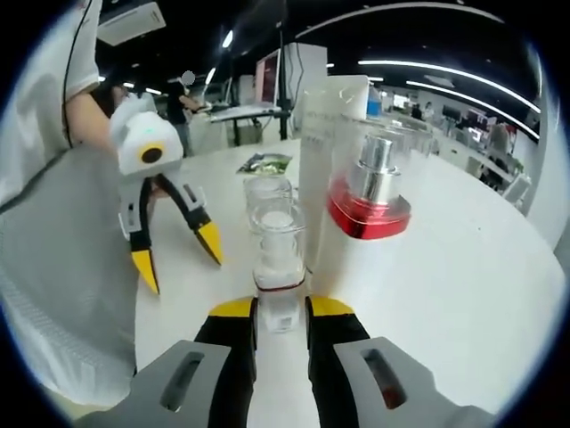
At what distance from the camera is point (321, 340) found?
0.227 ft

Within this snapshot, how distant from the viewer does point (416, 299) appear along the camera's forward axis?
6.24 inches

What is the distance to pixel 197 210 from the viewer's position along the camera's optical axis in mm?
198

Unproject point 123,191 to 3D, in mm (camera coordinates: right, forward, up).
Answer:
(-181, 158, 27)

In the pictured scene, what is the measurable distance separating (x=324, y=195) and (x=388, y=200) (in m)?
0.051

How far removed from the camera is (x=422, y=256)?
210 millimetres

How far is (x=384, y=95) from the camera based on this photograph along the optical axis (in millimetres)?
3797

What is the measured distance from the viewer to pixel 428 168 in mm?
529

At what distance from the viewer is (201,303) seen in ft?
0.554

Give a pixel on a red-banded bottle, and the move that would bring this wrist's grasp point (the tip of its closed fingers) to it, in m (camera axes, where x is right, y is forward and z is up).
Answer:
[370,196], offset (0.026, -0.055, 0.063)

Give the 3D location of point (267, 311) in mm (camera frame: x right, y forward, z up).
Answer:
(-9, 113, -64)

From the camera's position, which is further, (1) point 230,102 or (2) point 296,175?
(1) point 230,102

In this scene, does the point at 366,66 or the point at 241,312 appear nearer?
the point at 241,312

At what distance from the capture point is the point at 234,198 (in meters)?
0.344

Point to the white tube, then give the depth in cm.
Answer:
[322, 152], 11.2 cm

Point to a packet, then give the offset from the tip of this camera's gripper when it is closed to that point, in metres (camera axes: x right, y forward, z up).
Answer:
(265,161), offset (-0.055, 0.373, 0.201)

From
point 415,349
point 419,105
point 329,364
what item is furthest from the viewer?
point 419,105

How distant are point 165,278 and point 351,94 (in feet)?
0.838

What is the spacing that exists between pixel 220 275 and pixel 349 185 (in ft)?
0.581

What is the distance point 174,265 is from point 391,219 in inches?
9.45
